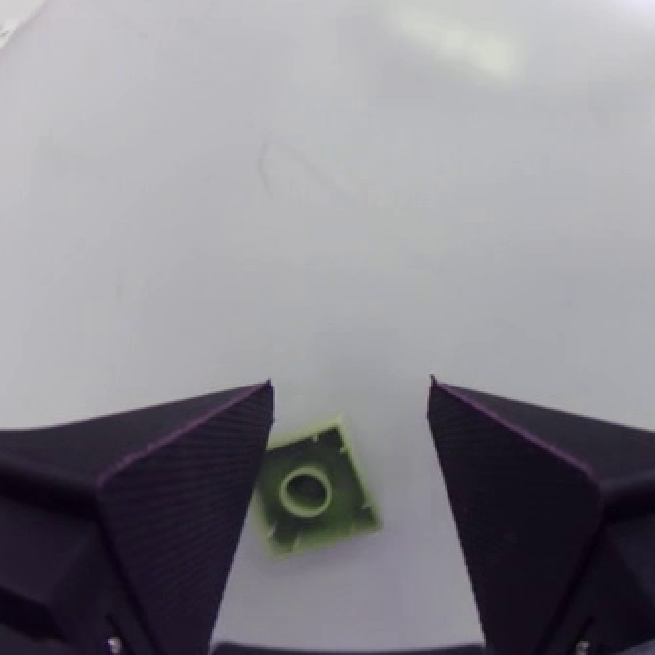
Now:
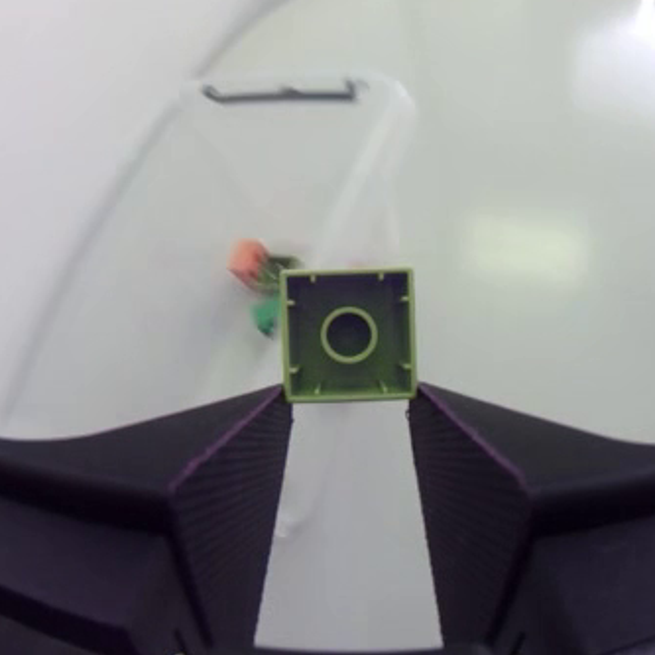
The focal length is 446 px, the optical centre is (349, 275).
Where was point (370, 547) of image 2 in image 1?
[73, 37]
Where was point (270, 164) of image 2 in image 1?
out of view
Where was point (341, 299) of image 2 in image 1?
moved
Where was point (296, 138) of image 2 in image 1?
out of view
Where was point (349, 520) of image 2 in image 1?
[65, 11]
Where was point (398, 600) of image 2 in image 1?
[76, 107]
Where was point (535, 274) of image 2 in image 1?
out of view
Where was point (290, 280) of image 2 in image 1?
moved
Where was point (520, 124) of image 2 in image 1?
out of view
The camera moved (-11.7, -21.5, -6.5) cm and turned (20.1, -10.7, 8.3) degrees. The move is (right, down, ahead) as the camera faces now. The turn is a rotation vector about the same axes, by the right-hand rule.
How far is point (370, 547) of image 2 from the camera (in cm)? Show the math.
Same point in image 1: (73, 37)
Lens distortion: too large to triangulate
Depth ≈ 26.5 cm
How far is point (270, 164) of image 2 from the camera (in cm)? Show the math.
Same point in image 1: out of view, so can't triangulate
Depth ≈ 47.1 cm
